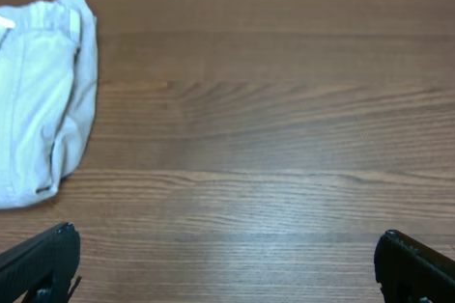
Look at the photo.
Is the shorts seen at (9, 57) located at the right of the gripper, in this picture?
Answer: no
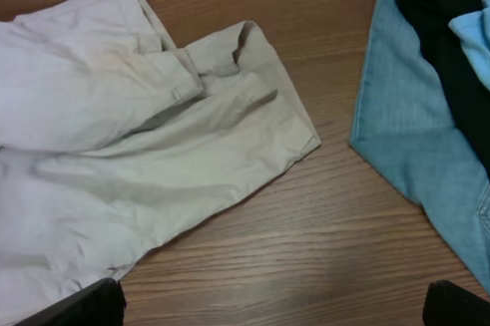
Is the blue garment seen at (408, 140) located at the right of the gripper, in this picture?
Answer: yes
